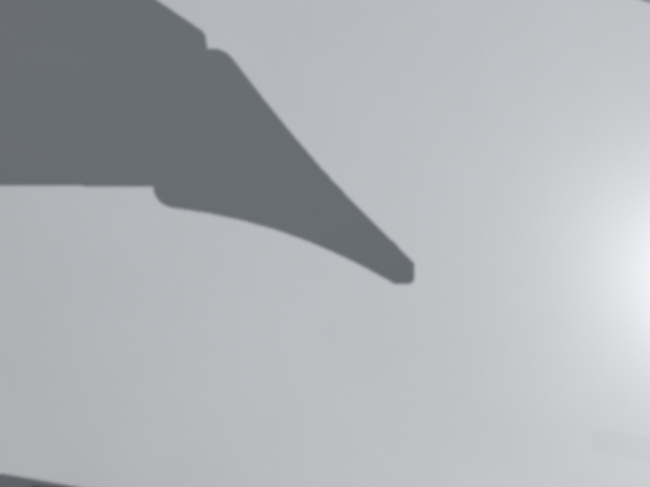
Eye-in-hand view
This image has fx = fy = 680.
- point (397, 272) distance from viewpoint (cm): 16.9
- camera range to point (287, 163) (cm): 16.4
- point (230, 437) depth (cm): 18.7
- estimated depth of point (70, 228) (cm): 17.4
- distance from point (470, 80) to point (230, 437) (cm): 11.1
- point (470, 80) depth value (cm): 15.4
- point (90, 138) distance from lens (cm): 16.7
